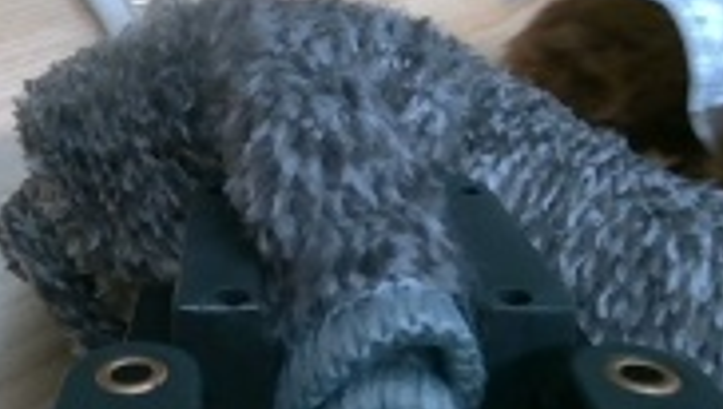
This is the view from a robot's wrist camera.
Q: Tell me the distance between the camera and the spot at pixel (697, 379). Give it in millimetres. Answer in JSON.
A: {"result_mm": 76}
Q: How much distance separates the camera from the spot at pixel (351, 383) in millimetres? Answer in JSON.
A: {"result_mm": 77}
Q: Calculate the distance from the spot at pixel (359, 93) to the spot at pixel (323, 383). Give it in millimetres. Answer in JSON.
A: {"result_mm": 36}
